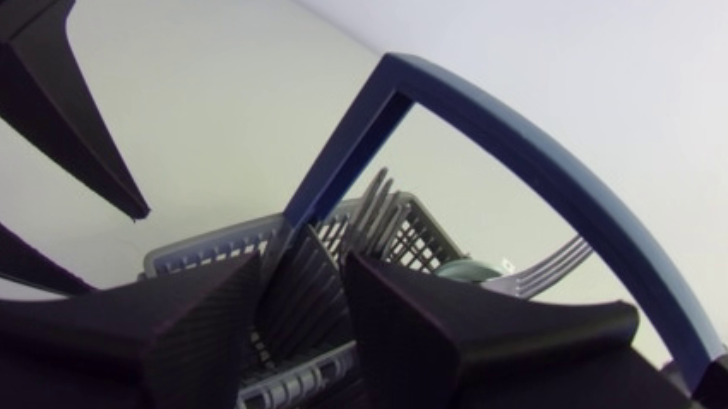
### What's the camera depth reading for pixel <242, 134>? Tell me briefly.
I'd say 14.9 inches.

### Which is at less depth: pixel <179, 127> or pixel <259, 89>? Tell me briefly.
Should be pixel <179, 127>.

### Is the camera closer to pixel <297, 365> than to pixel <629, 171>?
Yep

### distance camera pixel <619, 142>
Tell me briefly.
Maybe 21.2 inches.

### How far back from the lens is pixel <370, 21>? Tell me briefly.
About 26.9 inches from the camera.

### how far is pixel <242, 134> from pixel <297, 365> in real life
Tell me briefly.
Looks like 11.3 inches.

